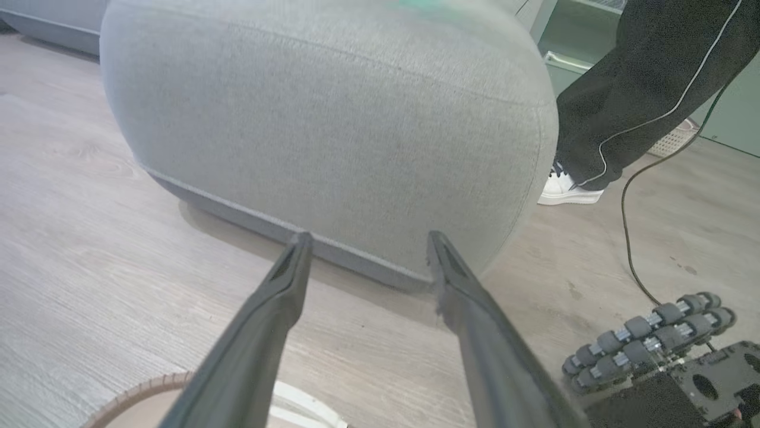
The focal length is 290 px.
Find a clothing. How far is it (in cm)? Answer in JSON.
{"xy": [626, 91], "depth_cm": 57.0}
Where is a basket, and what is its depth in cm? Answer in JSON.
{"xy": [666, 150], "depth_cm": 114.3}
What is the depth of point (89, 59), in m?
0.952
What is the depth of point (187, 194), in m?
0.428
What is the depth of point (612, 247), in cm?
66.1
